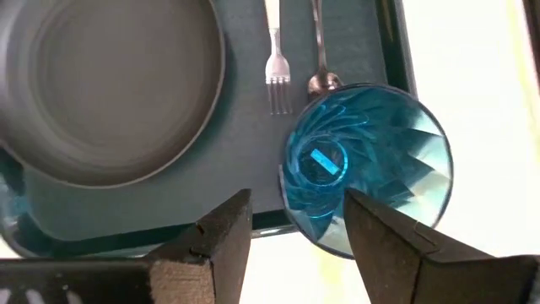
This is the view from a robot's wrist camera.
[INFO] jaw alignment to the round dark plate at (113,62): Left: 19.0 centimetres and up: 4.2 centimetres
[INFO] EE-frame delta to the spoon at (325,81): Right: 4.4 centimetres, up: 2.3 centimetres and forward: 20.6 centimetres
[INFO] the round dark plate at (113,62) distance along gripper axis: 22.4 centimetres
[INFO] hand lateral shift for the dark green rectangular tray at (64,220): Left: 24.9 centimetres
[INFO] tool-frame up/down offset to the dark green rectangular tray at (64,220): Down: 12.5 centimetres
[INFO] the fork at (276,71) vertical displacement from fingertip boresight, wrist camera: Up: 3.3 centimetres
